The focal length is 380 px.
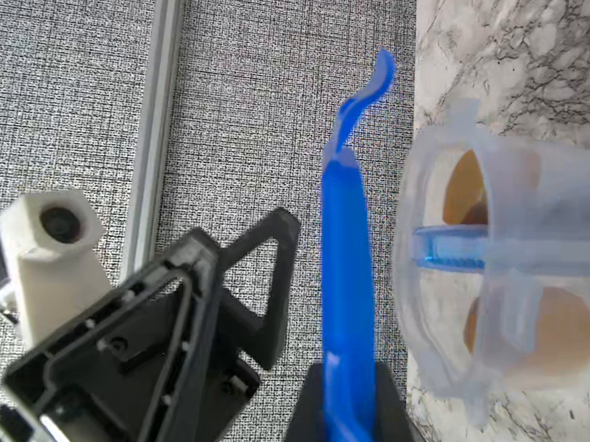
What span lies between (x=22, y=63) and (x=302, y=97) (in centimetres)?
40.6

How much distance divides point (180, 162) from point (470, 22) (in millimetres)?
446

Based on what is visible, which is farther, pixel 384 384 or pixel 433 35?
pixel 433 35

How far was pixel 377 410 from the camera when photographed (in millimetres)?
79

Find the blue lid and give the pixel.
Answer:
(348, 256)

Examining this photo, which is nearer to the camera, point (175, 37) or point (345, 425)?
point (345, 425)

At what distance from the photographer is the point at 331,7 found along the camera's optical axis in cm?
62.0

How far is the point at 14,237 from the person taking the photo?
7.26 inches

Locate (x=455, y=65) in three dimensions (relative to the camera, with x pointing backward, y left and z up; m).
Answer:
(-0.416, -0.194, 0.175)

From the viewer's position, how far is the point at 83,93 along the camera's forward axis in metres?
0.594

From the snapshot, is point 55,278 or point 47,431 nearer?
point 47,431

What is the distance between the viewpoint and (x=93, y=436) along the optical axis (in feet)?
0.467

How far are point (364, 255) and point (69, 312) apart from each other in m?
0.156

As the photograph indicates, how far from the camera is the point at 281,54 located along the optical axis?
24.21 inches

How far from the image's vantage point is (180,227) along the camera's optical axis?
0.601m

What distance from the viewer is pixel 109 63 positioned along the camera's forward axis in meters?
0.596

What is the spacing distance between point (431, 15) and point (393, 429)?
55.1 centimetres

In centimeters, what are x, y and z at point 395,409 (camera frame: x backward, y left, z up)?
(-7.9, -2.1, -3.5)
